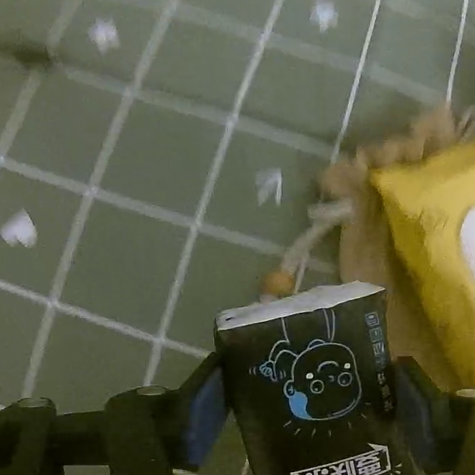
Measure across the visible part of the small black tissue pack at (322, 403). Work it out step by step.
Real size: about 3.9 cm
Edge pixels: (235, 419), (392, 391)
Size in pixels = sqrt((392 - 235)^2 + (419 - 391)^2) = 159 px
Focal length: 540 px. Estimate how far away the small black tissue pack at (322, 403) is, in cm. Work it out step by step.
Distance from the camera = focal length * real size / size in pixels = 540 * 3.9 / 159 = 13.2 cm
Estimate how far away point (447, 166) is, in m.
0.209
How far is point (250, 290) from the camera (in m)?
0.218
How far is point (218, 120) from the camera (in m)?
0.228
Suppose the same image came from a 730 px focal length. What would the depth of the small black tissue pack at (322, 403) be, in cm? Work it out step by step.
Distance from the camera = focal length * real size / size in pixels = 730 * 3.9 / 159 = 17.9 cm
